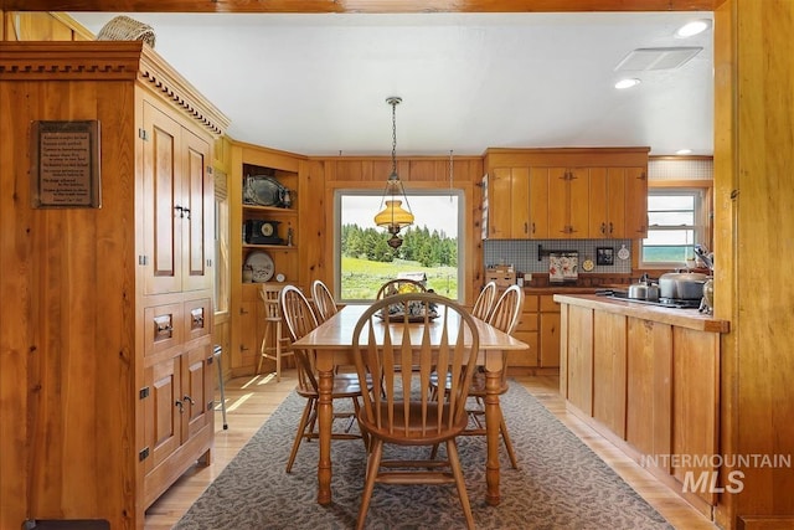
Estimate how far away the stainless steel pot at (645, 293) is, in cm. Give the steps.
Edge pixels: (627, 289), (659, 292)
Real size: about 21.1 cm
Size in pixels = sqrt((659 - 627)^2 + (292 - 289)^2) = 32 px
Focal length: about 410 px
Depth = focal length * real size / size in pixels = 410 * 21.1 / 32 = 270.3 cm
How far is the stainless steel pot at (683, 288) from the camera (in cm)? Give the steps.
Edge pixels: (658, 280), (707, 280)
Real size: about 27.8 cm
Size in pixels = 707 - 658 = 49 px
Depth = focal length * real size / size in pixels = 410 * 27.8 / 49 = 232.6 cm
